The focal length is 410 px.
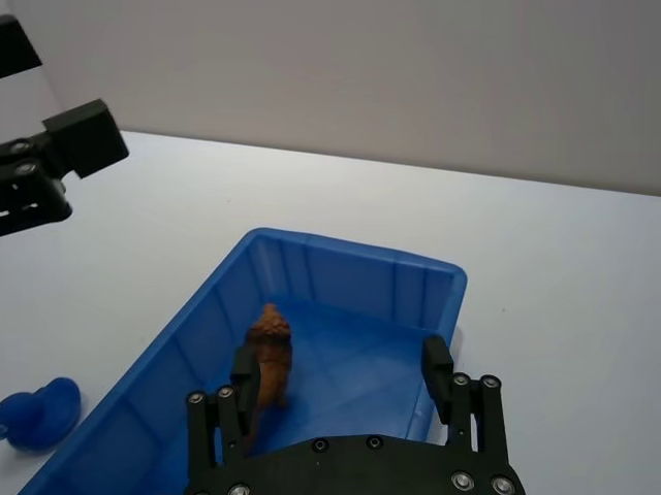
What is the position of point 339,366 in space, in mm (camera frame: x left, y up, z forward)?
(-8, -92, 316)

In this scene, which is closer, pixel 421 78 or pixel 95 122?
pixel 95 122

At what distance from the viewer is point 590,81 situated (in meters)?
0.40

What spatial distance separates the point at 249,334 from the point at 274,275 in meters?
0.10

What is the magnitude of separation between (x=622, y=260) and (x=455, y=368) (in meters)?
0.20

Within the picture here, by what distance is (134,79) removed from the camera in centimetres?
65.4

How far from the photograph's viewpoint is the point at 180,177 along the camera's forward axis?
0.57 meters

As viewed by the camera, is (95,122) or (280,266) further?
(280,266)

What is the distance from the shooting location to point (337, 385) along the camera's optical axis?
304 mm

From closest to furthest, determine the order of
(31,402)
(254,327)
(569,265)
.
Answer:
(254,327) → (31,402) → (569,265)

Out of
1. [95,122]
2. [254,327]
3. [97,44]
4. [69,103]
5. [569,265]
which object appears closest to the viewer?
[95,122]

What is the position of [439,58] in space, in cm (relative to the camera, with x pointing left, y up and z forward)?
(-12.3, 21.0, 44.7)

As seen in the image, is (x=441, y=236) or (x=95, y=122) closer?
(x=95, y=122)

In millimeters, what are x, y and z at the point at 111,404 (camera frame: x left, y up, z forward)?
(126, -91, 235)

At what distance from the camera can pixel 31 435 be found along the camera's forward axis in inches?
10.93

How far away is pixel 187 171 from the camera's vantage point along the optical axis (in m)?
0.58

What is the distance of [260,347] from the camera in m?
0.26

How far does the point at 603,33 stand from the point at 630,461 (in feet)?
1.18

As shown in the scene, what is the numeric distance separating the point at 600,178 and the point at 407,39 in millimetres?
268

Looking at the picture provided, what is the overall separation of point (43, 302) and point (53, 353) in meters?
0.08

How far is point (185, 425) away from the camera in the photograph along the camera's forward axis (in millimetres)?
290

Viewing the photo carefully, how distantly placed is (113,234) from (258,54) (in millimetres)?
298

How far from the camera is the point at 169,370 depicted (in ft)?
0.89
